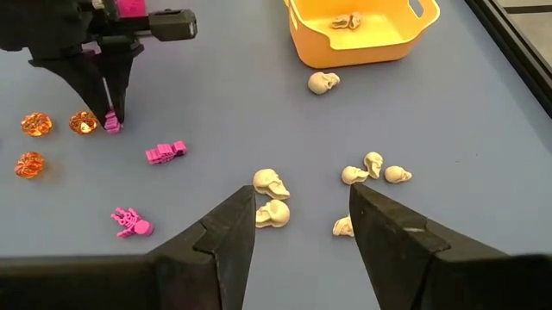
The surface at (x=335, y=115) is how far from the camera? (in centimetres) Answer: 29.3
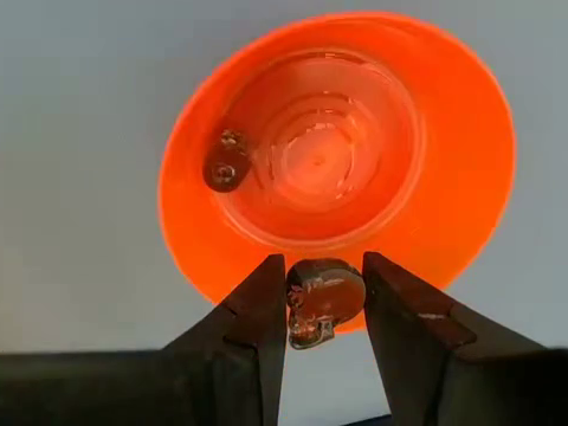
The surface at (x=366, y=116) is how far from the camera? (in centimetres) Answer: 15.6
